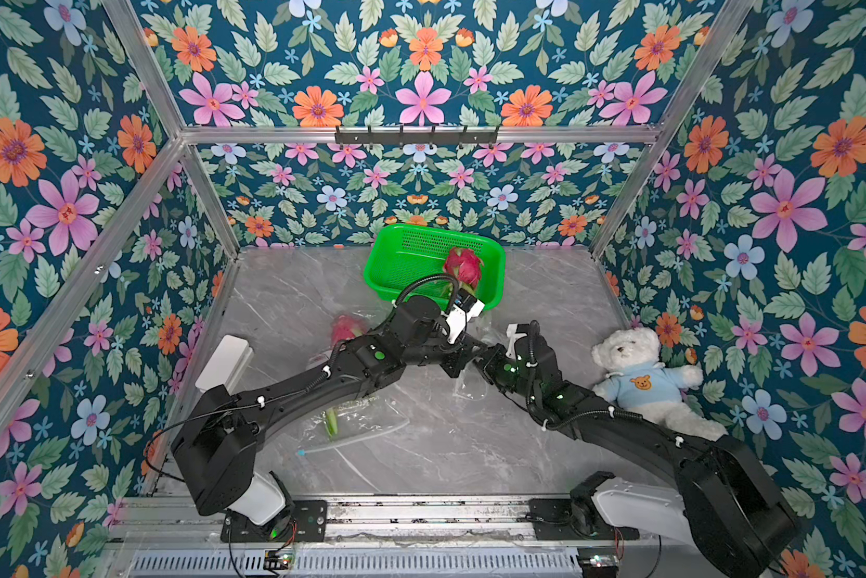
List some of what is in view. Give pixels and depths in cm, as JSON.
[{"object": "aluminium front rail", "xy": [154, 537], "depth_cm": 74.2}, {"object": "black hook rail", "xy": [431, 137], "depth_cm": 93.2}]
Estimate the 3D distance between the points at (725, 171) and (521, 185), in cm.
44.3
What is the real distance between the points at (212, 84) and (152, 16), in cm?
15.1
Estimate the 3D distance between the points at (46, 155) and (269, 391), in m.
0.55
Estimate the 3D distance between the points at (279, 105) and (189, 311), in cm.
58.9
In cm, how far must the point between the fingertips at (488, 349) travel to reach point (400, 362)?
21.1
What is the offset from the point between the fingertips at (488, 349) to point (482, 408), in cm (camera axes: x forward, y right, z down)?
17.1, 2.8, 16.9
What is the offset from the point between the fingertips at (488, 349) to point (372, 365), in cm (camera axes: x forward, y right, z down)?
-16.4, -21.1, -0.3
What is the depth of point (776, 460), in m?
0.68
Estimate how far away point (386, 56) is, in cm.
81.8
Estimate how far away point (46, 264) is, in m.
0.62
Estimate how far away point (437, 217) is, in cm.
116.6
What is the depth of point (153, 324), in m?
0.89
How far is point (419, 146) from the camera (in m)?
0.99
